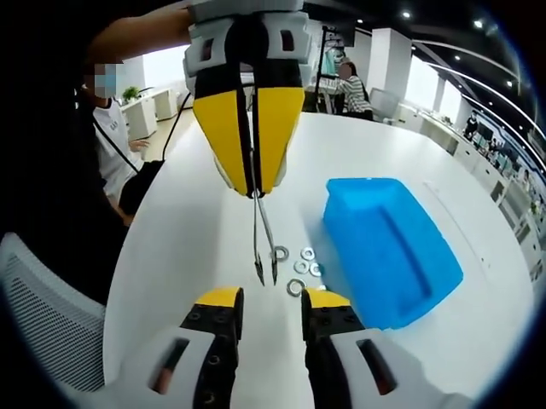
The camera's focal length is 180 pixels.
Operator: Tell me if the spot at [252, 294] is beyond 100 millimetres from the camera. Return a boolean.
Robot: True
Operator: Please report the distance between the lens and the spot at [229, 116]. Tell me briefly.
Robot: About 66 millimetres from the camera.
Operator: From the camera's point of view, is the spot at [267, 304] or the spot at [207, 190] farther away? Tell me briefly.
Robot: The spot at [207, 190].
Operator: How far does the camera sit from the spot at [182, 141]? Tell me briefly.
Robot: That's 399 millimetres.
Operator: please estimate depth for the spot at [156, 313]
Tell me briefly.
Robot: It's roughly 124 millimetres from the lens.
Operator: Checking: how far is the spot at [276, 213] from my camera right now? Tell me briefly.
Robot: It's 228 millimetres away.
